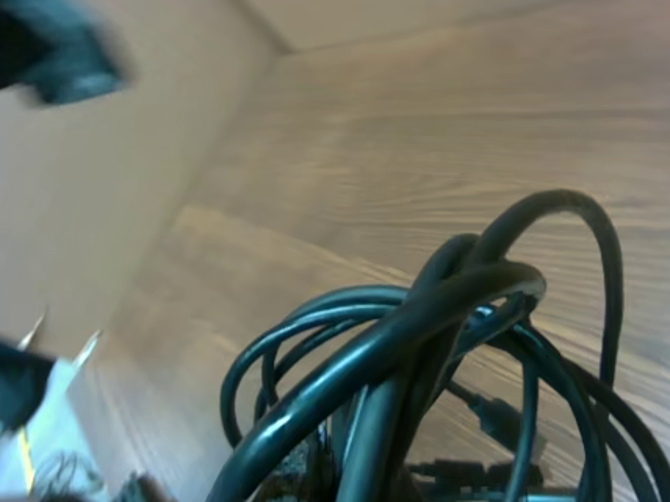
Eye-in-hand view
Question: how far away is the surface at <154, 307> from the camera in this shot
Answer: Approximately 894 mm

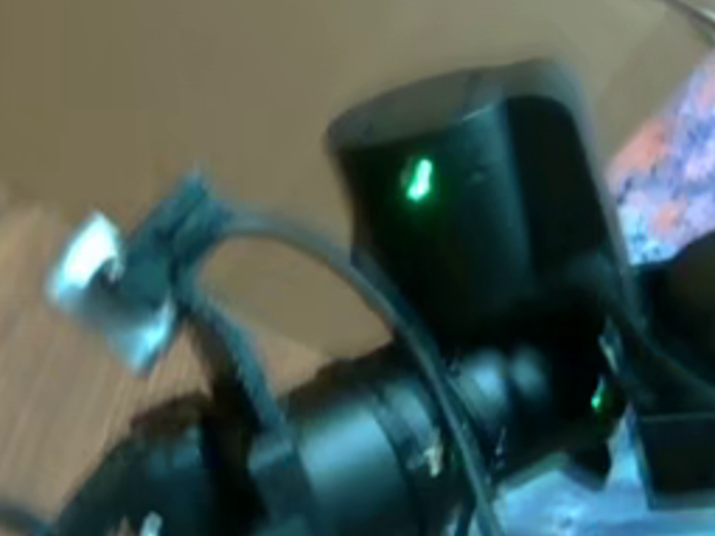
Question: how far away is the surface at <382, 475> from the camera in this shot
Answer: Approximately 261 mm

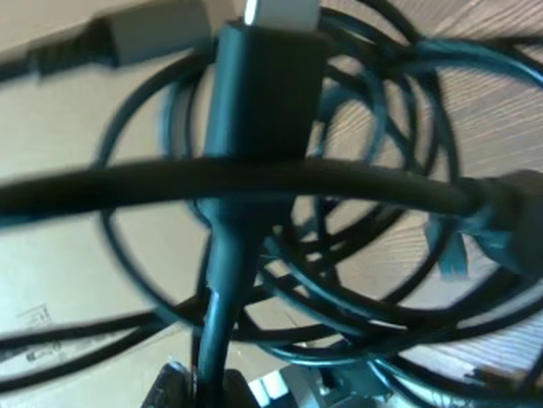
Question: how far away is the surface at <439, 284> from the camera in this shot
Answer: Approximately 659 mm

